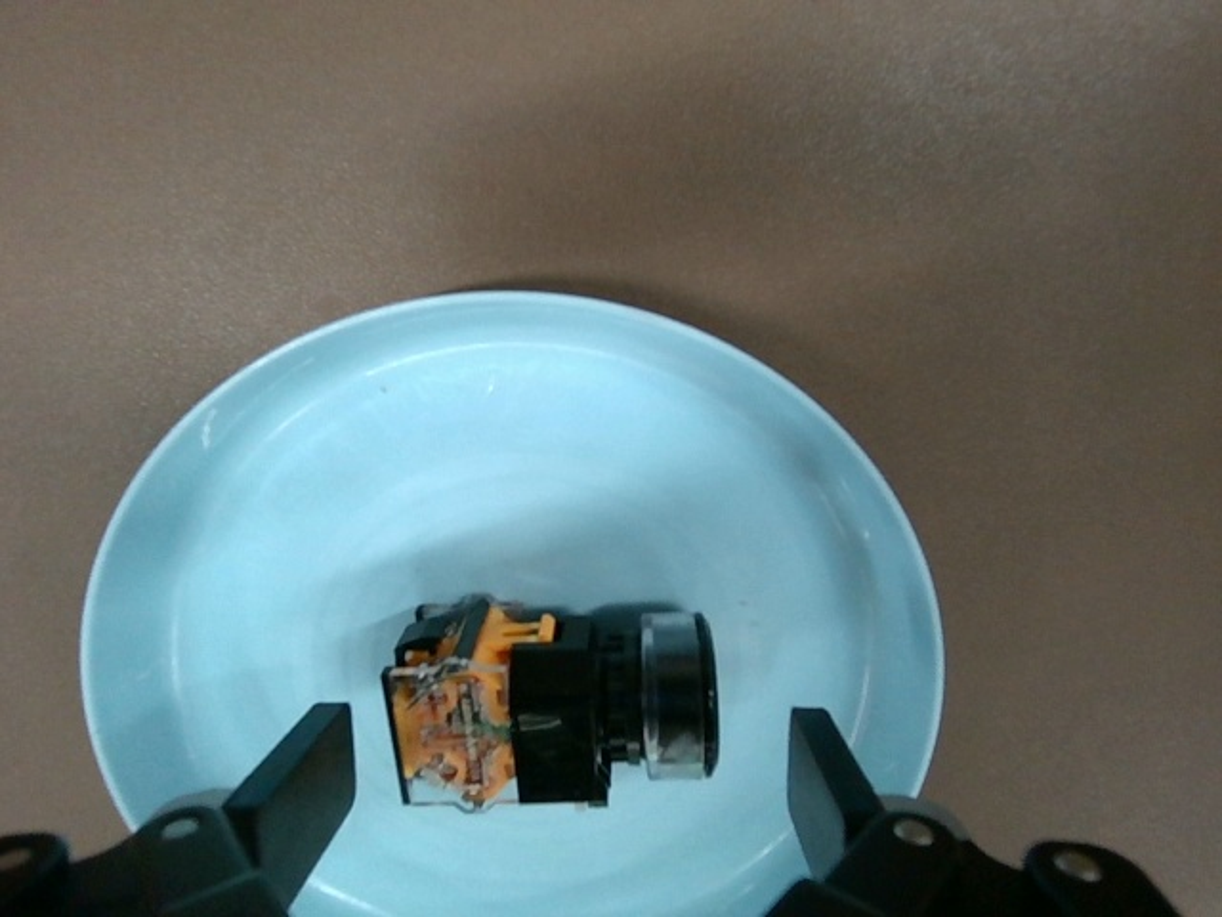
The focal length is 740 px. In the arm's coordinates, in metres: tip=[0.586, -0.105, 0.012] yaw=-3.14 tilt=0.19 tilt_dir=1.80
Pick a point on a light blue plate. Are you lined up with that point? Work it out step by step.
Light blue plate: at (531, 447)
Spot straight below the gripper: (570, 746)
Error right in the picture ≈ -0.006 m
Error up in the picture ≈ 0.065 m
Picture right, in the arm's axes = (cos(yaw), sin(yaw)) = (cos(-3.14), sin(-3.14)) = (-1.000, -0.002)
Picture up, in the arm's axes = (-sin(yaw), cos(yaw)) = (0.002, -1.000)
Move = error right × picture right + error up × picture up = -0.006 × (-1.000, -0.002) + 0.065 × (0.002, -1.000) = (0.006, -0.065) m
New position = tip + move = (0.586, -0.105) + (0.006, -0.065) = (0.592, -0.170) m
Length of the move = √(0.006² + (-0.065)²) = 0.065 m
Lined up (within 0.02 m)? 0.065 ≥ 0.02, so no
